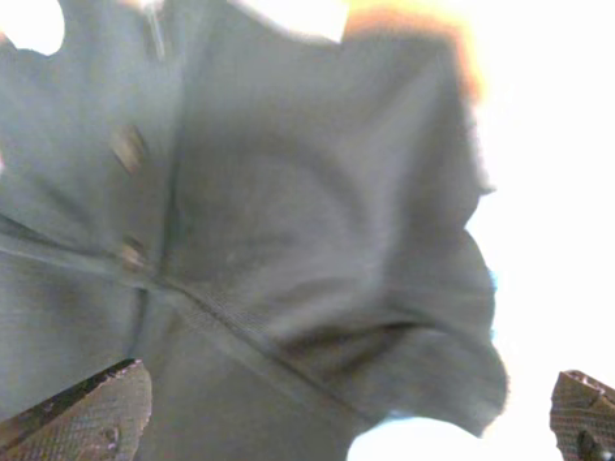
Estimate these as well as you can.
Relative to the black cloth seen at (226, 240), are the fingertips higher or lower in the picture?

Lower

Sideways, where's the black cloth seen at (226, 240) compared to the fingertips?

Left: 51 mm

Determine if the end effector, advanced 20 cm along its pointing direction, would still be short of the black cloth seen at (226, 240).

No

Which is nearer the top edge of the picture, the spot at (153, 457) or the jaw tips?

The jaw tips

